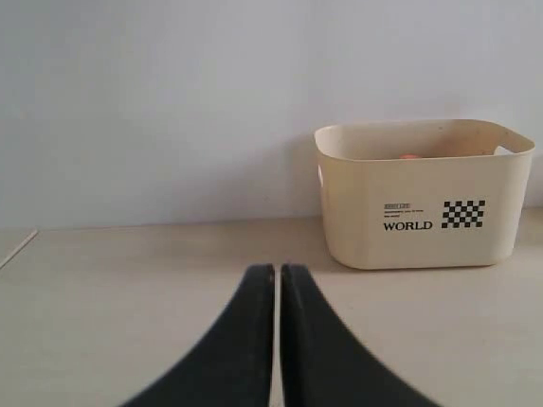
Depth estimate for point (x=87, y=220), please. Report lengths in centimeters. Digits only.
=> 71.1
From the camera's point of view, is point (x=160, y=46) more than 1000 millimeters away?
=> No.
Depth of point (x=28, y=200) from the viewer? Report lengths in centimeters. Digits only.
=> 69.4
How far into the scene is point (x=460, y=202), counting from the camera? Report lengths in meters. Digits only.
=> 0.535
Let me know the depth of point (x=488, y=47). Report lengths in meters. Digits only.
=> 0.622
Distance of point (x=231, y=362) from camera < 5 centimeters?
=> No.
